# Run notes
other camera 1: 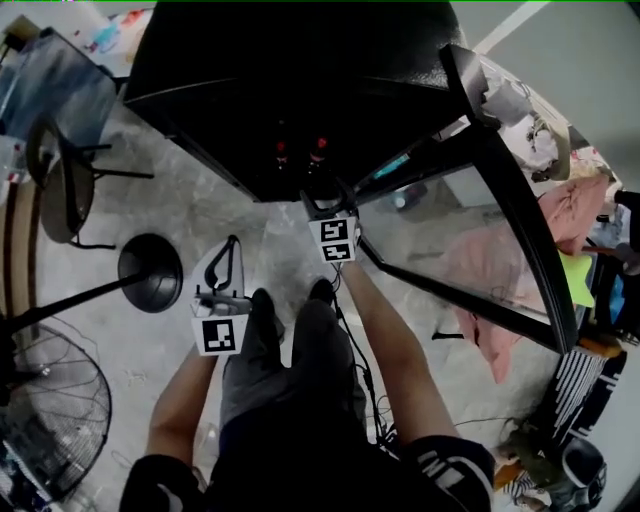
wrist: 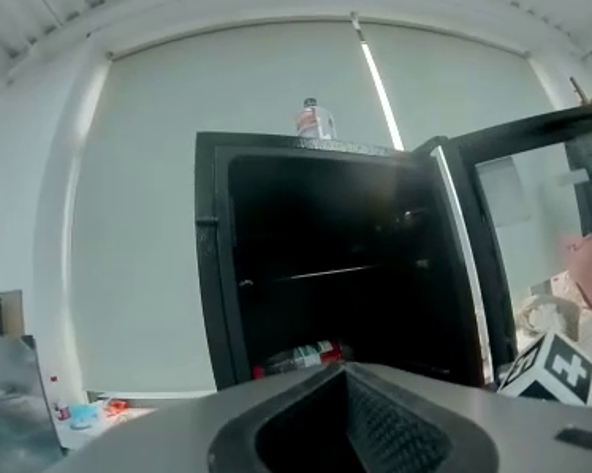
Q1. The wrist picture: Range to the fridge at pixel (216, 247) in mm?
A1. ~240 mm.

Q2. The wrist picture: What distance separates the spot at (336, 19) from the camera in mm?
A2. ~1389 mm.

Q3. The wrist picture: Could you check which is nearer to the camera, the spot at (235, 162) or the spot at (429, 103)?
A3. The spot at (235, 162).

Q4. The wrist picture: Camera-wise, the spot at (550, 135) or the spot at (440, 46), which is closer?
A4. The spot at (550, 135).

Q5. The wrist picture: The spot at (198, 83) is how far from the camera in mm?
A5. ~1282 mm.

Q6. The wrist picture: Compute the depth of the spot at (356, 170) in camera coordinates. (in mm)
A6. ~327 mm.

